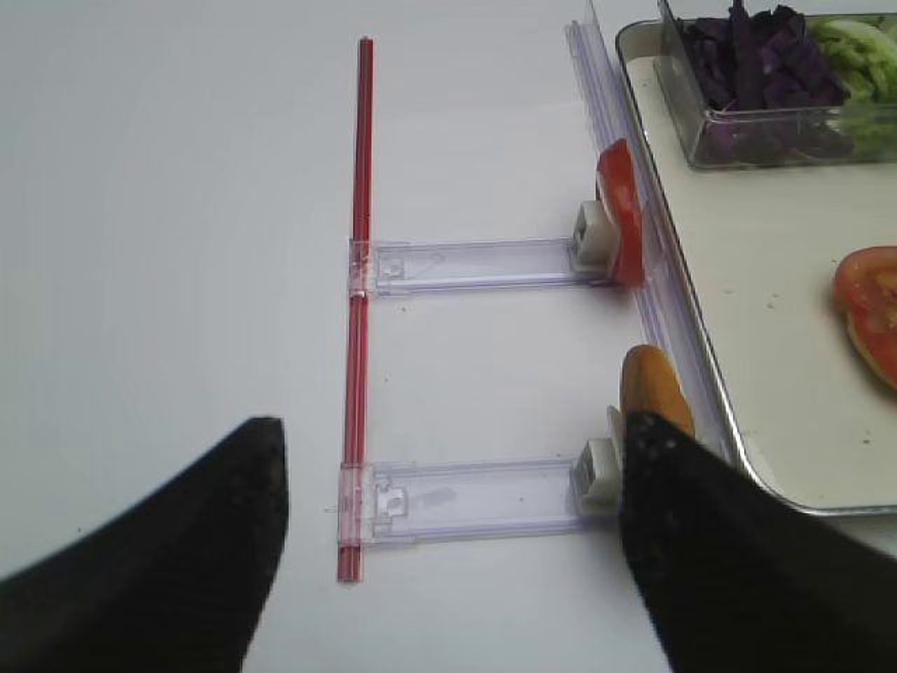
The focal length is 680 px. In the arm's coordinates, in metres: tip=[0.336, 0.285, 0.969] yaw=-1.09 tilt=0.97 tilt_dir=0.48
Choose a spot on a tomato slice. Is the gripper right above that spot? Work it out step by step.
Tomato slice: at (618, 192)
Where the gripper would land: (443, 648)
Offset right in the picture ~ 0.092 m
Offset up in the picture ~ 0.209 m
Picture right, in the arm's axes = (cos(yaw), sin(yaw)) = (cos(-1.09), sin(-1.09)) = (0.462, -0.887)
Picture up, in the arm's axes = (-sin(yaw), cos(yaw)) = (0.887, 0.462)
Move = offset right * picture right + offset up * picture up = 0.092 * (0.462, -0.887) + 0.209 * (0.887, 0.462) = (0.228, 0.015) m
Goal = tip + move = (0.336, 0.285) + (0.228, 0.015) = (0.564, 0.300) m
Length of the move = sqrt(0.228**2 + 0.015**2) = 0.228 m
Lined up (within 0.02 m)? 0.228 >= 0.02, so no
